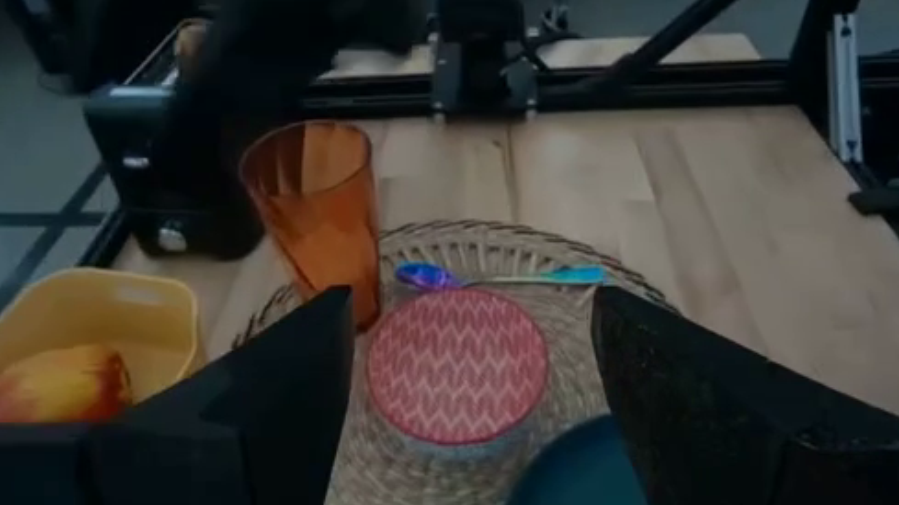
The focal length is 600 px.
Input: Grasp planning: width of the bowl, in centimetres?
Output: 11.8 centimetres
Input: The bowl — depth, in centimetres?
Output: 38.8 centimetres
